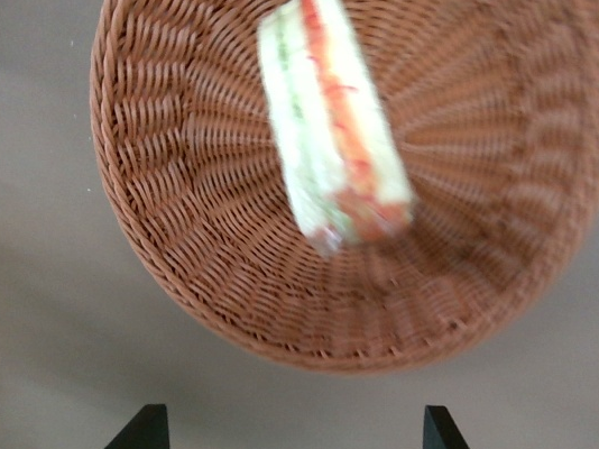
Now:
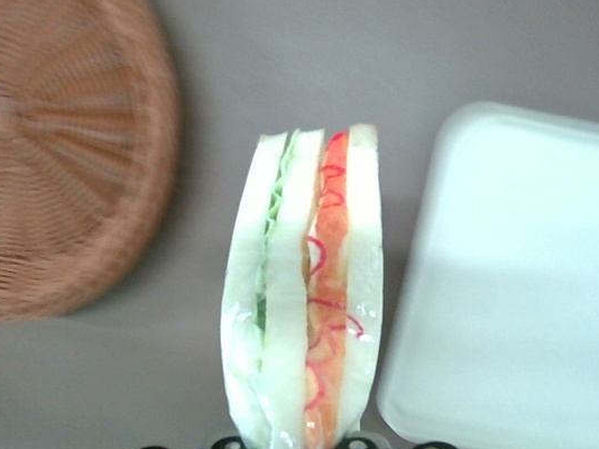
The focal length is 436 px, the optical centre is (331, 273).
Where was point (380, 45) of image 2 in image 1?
out of view
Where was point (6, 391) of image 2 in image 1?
[239, 404]
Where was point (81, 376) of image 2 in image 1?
[324, 408]
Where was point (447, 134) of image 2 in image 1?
out of view
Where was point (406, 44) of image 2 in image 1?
out of view
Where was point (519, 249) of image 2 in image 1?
out of view
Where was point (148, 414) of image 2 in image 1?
out of view
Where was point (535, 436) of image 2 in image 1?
out of view
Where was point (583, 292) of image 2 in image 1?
out of view
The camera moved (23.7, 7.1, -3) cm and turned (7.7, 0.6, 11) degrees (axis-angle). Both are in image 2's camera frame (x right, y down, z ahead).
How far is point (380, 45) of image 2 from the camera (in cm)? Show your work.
Same point in image 1: out of view, so can't triangulate
Estimated depth ≈ 30.0 cm
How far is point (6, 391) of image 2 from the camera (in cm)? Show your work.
Same point in image 1: (239, 404)
Lens distortion: small
With the camera's turn undone = (239, 404) rotated by (-7.7, -0.6, -11) degrees = (263, 488)
Disparity in x = 263 − 6 = 257 px
Pixels from centre = 263 − 331 = -68 px
Depth = (focal length × move right − pixels from centre × move ahead) ÷ disparity = (436 × 23.7 − (-68) × (-3)) ÷ 257 = (10333.2 − 204) ÷ 257 = 10129.2 ÷ 257 = 39.4 cm
